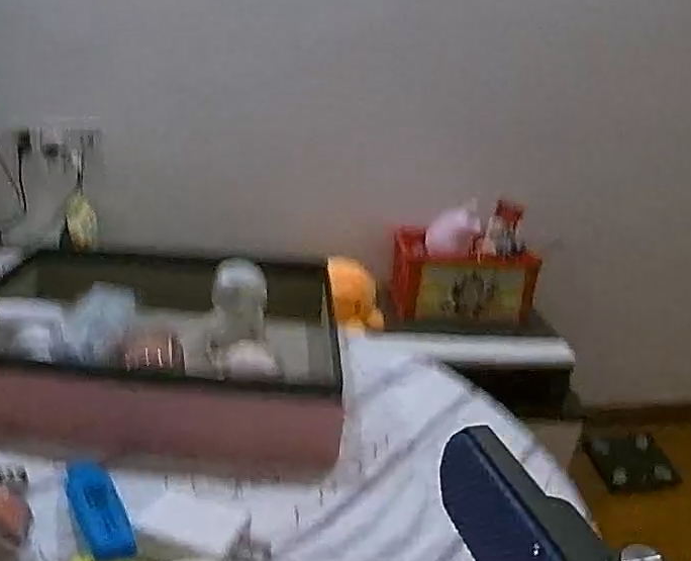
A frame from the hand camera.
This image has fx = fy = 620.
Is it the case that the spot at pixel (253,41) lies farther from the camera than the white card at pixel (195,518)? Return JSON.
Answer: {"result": true}
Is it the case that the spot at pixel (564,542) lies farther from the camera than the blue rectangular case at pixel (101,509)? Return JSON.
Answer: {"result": false}
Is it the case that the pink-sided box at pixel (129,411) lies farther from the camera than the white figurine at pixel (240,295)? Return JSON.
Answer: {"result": false}
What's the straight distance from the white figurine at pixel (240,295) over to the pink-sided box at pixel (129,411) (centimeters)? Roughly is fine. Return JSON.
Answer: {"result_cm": 15}
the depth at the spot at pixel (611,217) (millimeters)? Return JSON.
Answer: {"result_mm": 1590}
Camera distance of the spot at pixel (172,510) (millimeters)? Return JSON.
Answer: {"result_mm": 284}
